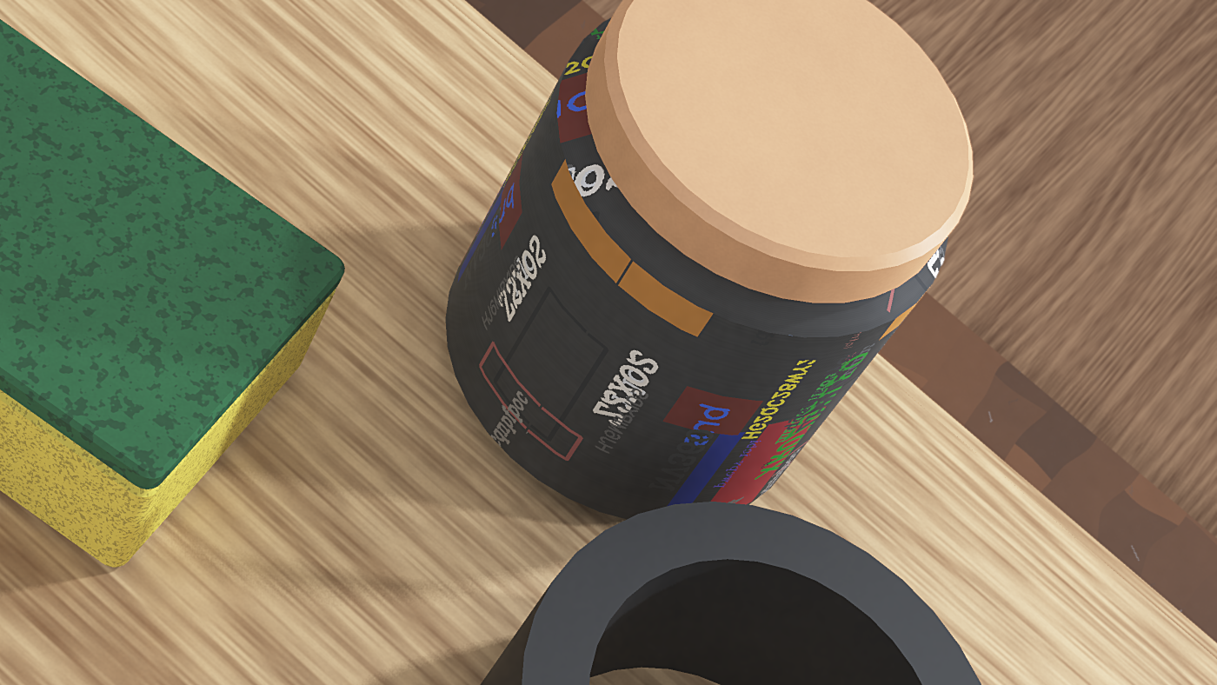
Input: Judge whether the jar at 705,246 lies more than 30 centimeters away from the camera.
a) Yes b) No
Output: a
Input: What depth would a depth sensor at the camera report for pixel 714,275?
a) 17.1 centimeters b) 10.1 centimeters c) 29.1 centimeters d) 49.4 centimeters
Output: d
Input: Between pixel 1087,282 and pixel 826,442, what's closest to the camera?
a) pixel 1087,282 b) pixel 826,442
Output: b
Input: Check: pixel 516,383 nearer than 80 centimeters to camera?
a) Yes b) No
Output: a
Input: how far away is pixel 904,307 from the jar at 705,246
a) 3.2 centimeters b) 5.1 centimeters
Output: b
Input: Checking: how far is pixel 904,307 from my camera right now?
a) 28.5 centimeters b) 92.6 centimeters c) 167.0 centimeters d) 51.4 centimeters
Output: d
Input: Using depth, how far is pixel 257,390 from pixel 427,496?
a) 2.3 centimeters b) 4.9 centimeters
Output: b
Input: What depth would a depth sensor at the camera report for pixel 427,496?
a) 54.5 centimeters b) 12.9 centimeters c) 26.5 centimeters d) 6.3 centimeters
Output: a
